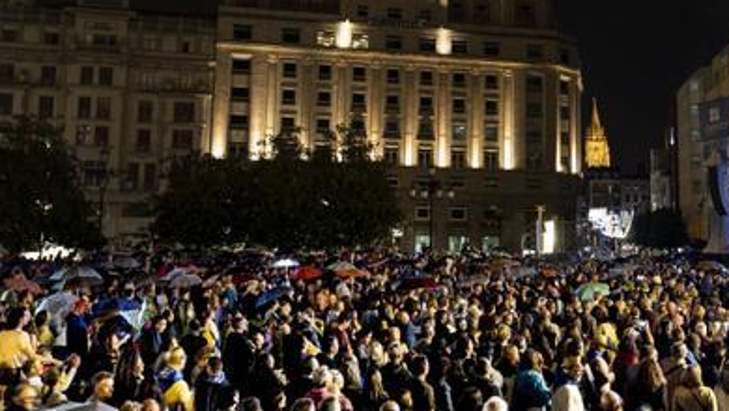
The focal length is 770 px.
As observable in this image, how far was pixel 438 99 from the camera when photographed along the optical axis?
239 ft

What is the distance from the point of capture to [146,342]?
11819mm

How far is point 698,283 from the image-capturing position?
21.5m

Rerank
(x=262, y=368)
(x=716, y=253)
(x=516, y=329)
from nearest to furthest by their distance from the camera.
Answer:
1. (x=262, y=368)
2. (x=516, y=329)
3. (x=716, y=253)

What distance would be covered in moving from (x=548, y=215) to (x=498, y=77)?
1414 cm

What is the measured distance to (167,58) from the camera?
7416 cm

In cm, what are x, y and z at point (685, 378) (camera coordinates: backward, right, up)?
(-810, 335, -179)

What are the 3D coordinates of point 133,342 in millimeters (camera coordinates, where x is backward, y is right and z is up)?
(-10771, -3094, -1821)

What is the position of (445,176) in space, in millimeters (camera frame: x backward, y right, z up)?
(-71940, 7653, 2806)

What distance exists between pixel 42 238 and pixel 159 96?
39178mm

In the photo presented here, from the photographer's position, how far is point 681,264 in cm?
2963

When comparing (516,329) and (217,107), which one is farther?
(217,107)

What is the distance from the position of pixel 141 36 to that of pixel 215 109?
1193 centimetres

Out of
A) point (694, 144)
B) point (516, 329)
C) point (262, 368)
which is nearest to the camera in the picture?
point (262, 368)

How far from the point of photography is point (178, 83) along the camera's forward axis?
74437 mm

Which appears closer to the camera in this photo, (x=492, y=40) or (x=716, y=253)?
(x=716, y=253)

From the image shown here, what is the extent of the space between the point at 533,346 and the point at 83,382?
20.5ft

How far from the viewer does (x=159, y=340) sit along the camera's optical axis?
473 inches

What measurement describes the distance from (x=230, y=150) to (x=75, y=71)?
17.0 meters

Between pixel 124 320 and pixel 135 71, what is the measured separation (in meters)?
64.4

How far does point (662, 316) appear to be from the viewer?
12.9m

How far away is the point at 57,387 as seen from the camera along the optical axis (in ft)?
26.7

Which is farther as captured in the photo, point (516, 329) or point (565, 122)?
point (565, 122)
